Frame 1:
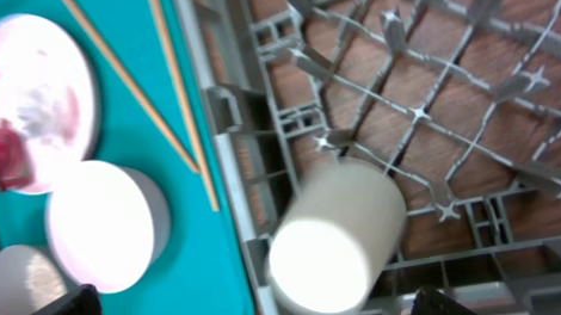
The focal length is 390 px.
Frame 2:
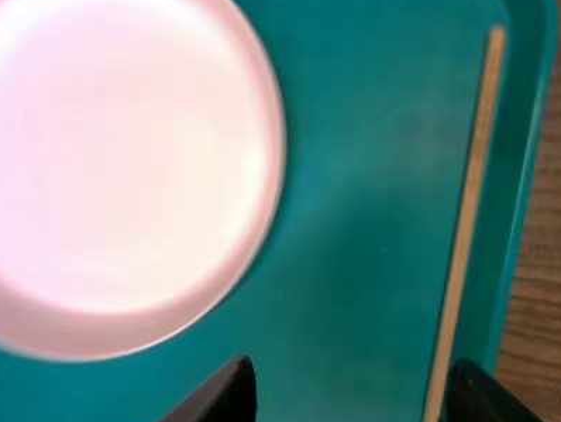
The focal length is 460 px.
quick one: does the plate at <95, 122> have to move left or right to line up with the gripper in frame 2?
right
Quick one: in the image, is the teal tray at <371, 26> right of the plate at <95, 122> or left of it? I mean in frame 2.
right
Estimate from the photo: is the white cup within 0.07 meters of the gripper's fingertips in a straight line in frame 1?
No.
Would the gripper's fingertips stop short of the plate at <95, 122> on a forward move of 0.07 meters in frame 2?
Yes.
